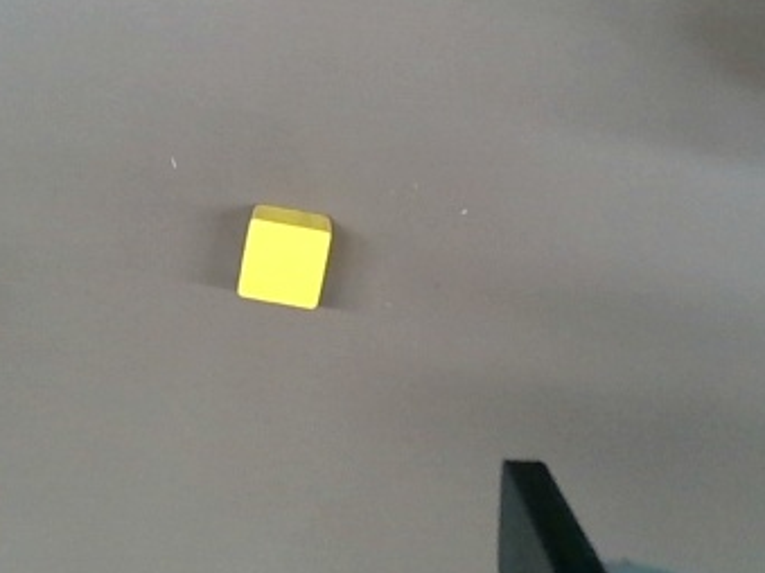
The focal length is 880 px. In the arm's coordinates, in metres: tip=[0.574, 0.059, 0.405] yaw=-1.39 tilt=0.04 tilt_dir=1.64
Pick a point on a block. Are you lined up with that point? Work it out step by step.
Block: pixel (283, 260)
Going straight down, the gripper lands at: (314, 184)
Offset right in the picture ~ -0.018 m
Offset up in the picture ~ -0.039 m
Picture right, in the arm's axes = (cos(yaw), sin(yaw)) = (cos(-1.39), sin(-1.39)) = (0.180, -0.984)
Picture up, in the arm's axes = (-sin(yaw), cos(yaw)) = (0.984, 0.180)
Move = offset right * picture right + offset up * picture up = -0.018 * (0.180, -0.984) + (-0.039) * (0.984, 0.180) = (-0.042, 0.011) m
Target = tip + move = (0.574, 0.059) + (-0.042, 0.011) = (0.532, 0.070) m
Distance to move = sqrt((-0.042)**2 + 0.011**2) = 0.043 m
Lined up (within 0.02 m)? 0.043 >= 0.02, so no
